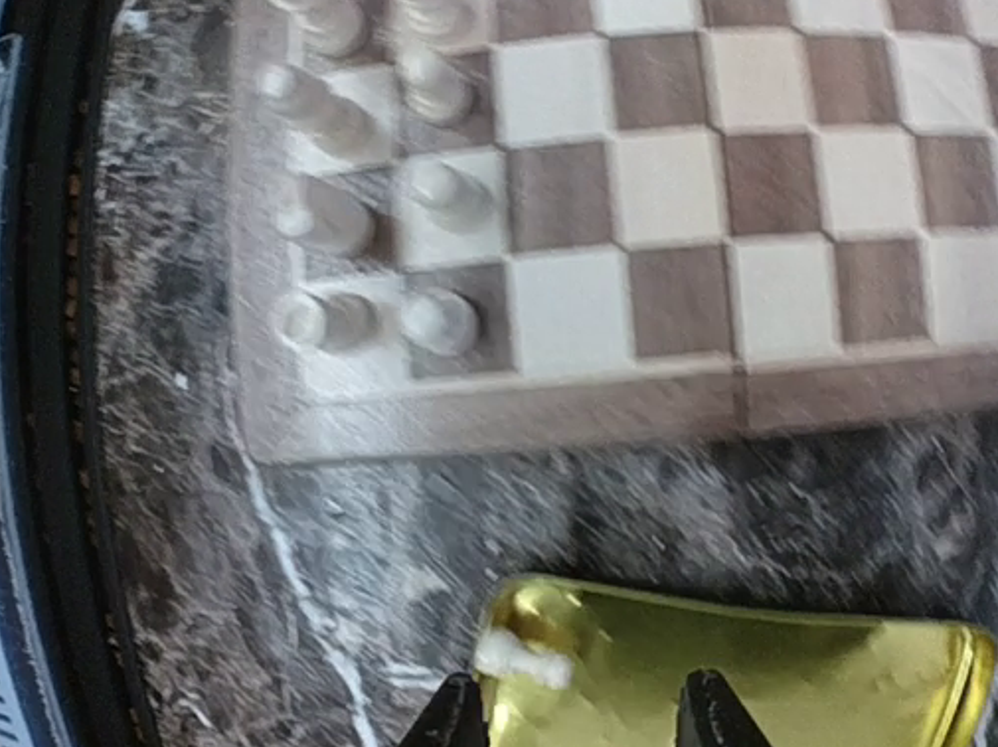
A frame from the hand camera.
lateral correction for the brown-and-tan checked wooden board at (785,131):
right
TCP to the gold tray at (868,704) along tool axis:
68 millimeters
the gold tray at (868,704) left/right of gripper:
right
the brown-and-tan checked wooden board at (785,131) along-axis offset from the gripper tips:
121 millimeters
